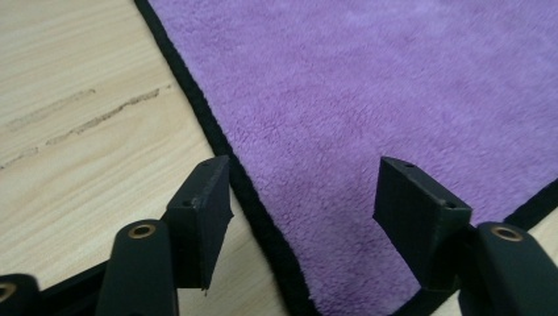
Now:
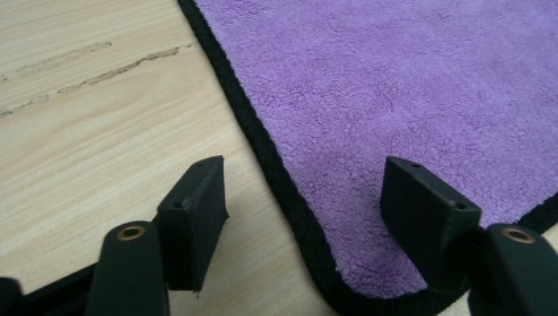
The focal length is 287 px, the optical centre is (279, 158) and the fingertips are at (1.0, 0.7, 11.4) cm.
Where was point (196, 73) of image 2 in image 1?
[176, 113]
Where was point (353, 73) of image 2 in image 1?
[323, 102]
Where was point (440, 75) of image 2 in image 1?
[406, 99]
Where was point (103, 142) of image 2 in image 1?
[91, 190]
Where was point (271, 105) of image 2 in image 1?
[247, 141]
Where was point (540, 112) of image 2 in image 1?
[501, 131]
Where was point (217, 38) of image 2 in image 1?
[194, 78]
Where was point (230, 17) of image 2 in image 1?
[206, 55]
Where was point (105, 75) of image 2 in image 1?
[91, 123]
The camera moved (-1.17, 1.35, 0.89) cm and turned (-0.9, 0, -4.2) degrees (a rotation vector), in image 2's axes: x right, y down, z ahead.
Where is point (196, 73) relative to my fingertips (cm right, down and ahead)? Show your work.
Same point in image 1: (176, 113)
Lens distortion: small
Corrected for the turn = (176, 113) rotated by (0.9, 0, 4.2) degrees = (179, 101)
Disparity in y = 101 − 73 = 28 px
Pixels from centre = 101 − 158 = -57 px
Depth = (focal length × move down − pixels from centre × move ahead) / disparity = (287 × 1.35 − (-57) × 0.89) / 28 = (387.45 − (-50.73)) / 28 = 438.18 / 28 = 15.6 cm
Right of the camera = (x − centre x) × depth / focal length = (196 − 279) × 15.6 / 287 = -4.5 cm
Down from the camera = (y − centre y) × depth / focal length = (73 − 158) × 15.6 / 287 = -4.6 cm
From the fingertips = (right, down, depth) − fingertips = (-4.5, -4.6, 15.6) − (1.0, 0.7, 11.4) = (-5.5, -5.3, 4.2) cm
Between the fingers? no
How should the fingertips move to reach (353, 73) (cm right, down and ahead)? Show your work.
Same point in image 1: (323, 102)
Lens distortion: small
Corrected for the turn = (323, 102) rotated by (0.9, 0, 4.2) degrees = (327, 101)
Disparity in y = 101 − 73 = 28 px
Pixels from centre = 101 − 158 = -57 px
Depth = (focal length × move down − pixels from centre × move ahead) / disparity = (287 × 1.35 − (-57) × 0.89) / 28 = (387.45 − (-50.73)) / 28 = 438.18 / 28 = 15.6 cm
Right of the camera = (x − centre x) × depth / focal length = (353 − 279) × 15.6 / 287 = 4.0 cm
Down from the camera = (y − centre y) × depth / focal length = (73 − 158) × 15.6 / 287 = -4.6 cm
From the fingertips = (right, down, depth) − fingertips = (4.0, -4.6, 15.6) − (1.0, 0.7, 11.4) = (3.0, -5.3, 4.2) cm
Between the fingers? no
